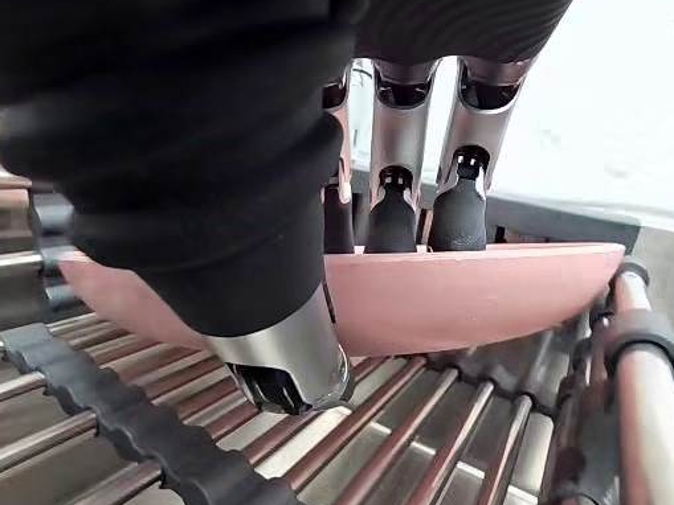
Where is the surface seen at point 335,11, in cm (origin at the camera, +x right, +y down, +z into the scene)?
(0.0, -3.0, 5.2)

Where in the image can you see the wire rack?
[436, 468]

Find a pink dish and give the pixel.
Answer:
[494,292]

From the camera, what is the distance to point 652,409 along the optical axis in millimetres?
62

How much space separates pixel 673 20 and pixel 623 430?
39.5cm

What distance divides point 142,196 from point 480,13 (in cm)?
6.0

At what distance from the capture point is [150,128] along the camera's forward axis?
4.6cm

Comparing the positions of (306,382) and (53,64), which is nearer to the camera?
(53,64)

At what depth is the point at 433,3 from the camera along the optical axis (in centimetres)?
6.6

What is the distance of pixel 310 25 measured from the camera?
0.165 feet

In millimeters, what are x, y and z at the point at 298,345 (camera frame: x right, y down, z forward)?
(-8, 18, 77)

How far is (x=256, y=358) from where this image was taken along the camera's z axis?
0.246ft

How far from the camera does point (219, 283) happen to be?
61mm

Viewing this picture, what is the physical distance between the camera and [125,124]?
46mm

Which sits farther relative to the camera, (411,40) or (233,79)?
(411,40)

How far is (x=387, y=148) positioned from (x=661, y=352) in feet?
0.333

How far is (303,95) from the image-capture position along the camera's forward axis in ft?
0.178

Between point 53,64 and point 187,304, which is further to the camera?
point 187,304

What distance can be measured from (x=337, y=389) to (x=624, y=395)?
5.8 centimetres
